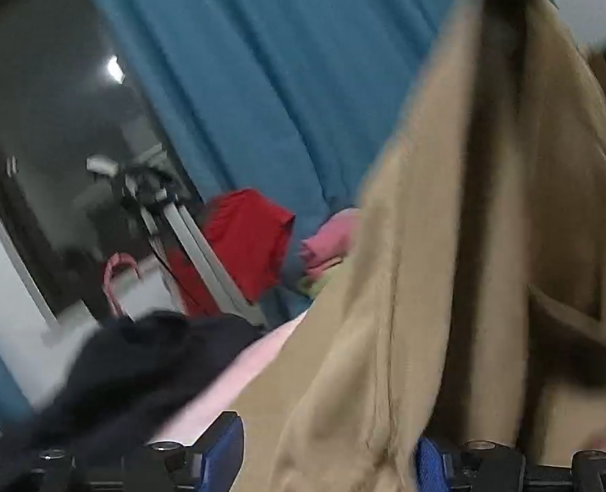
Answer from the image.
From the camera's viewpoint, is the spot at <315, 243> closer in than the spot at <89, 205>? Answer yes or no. yes
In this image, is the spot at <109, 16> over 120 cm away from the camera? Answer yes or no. yes
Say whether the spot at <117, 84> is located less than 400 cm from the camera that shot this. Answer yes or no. yes
